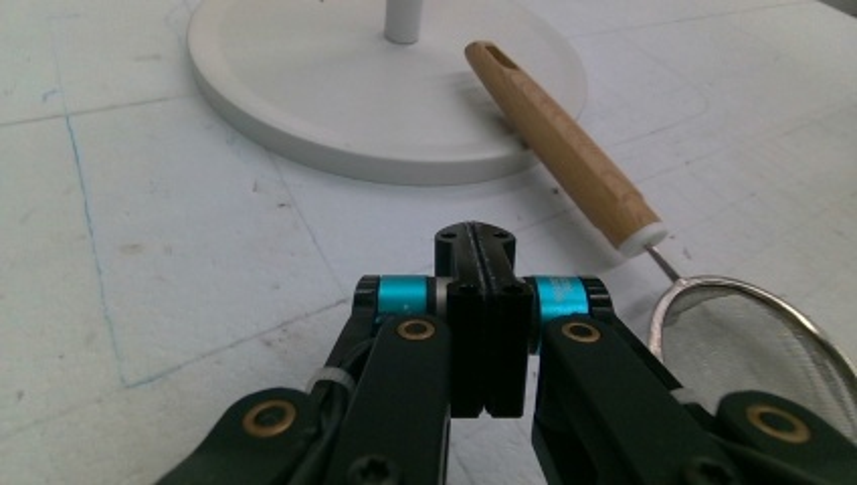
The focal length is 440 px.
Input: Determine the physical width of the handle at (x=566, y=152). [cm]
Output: 2.0 cm.
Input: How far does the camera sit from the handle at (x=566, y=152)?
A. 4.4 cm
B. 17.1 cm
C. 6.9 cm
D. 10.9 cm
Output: B
